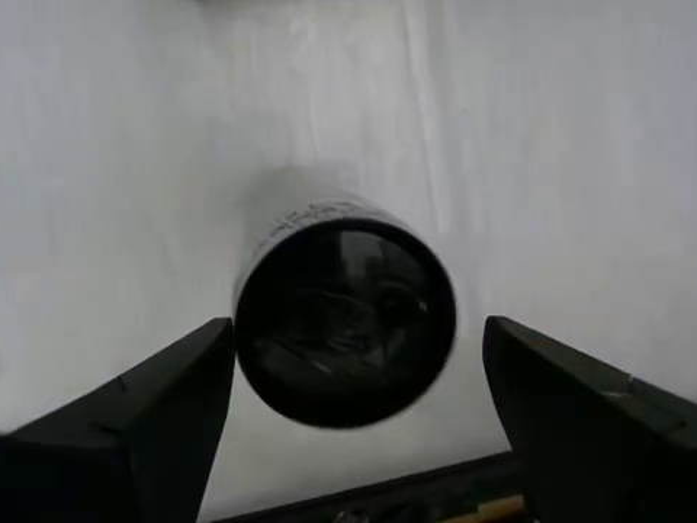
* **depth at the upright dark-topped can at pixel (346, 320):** 0.11m
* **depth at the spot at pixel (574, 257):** 0.29m
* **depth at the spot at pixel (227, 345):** 0.09m
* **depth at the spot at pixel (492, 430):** 0.31m
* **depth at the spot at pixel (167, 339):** 0.26m
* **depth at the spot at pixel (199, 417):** 0.08m
